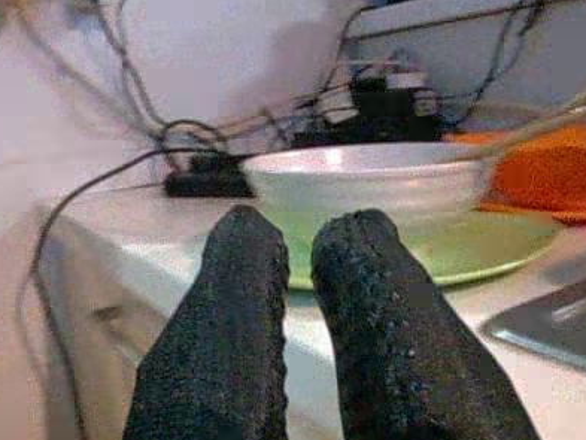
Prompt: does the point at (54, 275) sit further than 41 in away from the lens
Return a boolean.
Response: false

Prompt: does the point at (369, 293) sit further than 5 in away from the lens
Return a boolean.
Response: false

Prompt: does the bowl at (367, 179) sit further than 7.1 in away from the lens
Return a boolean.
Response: true

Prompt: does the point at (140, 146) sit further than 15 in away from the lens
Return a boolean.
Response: true

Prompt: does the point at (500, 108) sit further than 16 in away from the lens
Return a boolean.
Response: true

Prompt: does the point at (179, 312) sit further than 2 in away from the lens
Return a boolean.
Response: true

